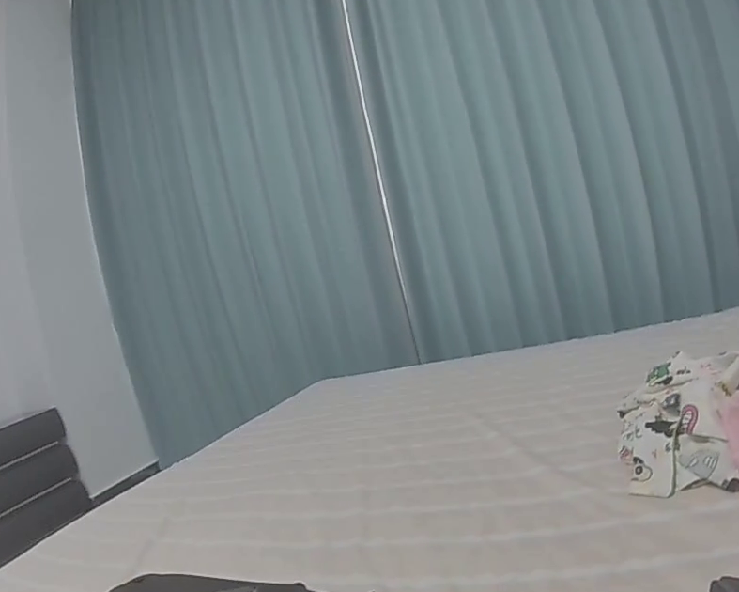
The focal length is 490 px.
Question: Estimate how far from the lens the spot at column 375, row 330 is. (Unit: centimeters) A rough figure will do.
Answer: 207

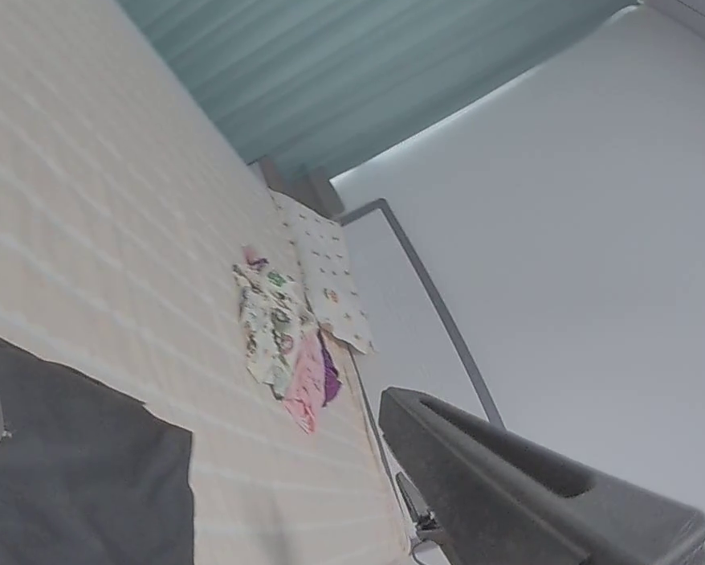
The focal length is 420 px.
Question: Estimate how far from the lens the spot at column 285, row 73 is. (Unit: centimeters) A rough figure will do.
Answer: 174

